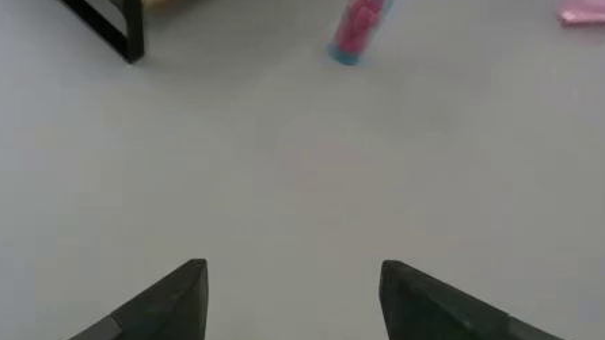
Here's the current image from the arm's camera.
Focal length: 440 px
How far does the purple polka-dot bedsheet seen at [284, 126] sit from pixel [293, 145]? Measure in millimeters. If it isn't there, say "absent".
absent

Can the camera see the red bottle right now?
yes

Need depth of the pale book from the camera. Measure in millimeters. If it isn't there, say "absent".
absent

